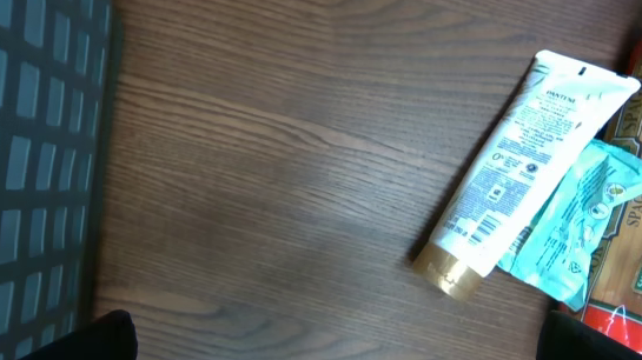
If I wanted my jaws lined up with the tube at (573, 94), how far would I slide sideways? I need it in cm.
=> right by 18.4 cm
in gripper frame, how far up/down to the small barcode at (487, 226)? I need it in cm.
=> down by 6.6 cm
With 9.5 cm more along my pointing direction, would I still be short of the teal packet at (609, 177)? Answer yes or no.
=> yes
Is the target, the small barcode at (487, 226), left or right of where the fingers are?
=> right
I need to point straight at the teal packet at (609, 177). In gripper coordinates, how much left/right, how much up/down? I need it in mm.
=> right by 205 mm, down by 36 mm
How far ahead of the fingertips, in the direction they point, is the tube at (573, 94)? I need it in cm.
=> approx. 22.2 cm
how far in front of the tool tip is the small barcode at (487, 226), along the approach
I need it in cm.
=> approx. 16.4 cm
